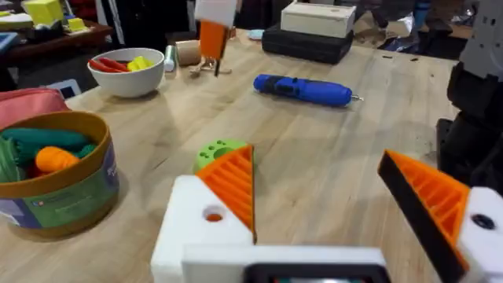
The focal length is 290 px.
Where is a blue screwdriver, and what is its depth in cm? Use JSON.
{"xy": [328, 93], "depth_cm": 56.3}
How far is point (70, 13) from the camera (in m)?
1.520
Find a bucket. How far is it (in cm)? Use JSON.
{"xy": [55, 203], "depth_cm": 29.3}
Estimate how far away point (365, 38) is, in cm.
125.4
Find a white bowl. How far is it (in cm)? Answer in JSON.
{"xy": [131, 83], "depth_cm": 56.2}
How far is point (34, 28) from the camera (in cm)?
122.1
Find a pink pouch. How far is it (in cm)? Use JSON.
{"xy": [28, 102], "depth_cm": 44.9}
